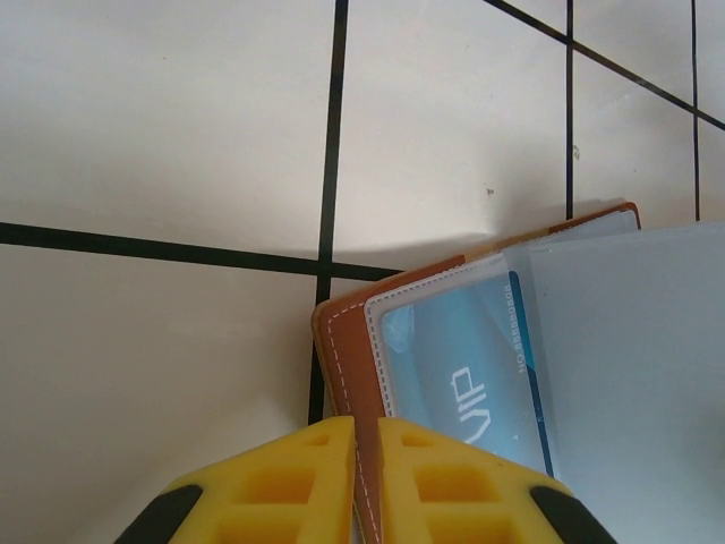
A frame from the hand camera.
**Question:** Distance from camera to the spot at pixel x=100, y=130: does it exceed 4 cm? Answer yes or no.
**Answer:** yes

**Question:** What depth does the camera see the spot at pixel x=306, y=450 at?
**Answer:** around 7.6 cm

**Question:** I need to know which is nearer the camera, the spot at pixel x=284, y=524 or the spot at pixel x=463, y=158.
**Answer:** the spot at pixel x=284, y=524

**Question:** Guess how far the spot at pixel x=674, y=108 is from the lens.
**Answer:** around 21.3 cm

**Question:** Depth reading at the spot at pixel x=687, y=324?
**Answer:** around 10.3 cm

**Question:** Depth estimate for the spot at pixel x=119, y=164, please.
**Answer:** around 9.4 cm

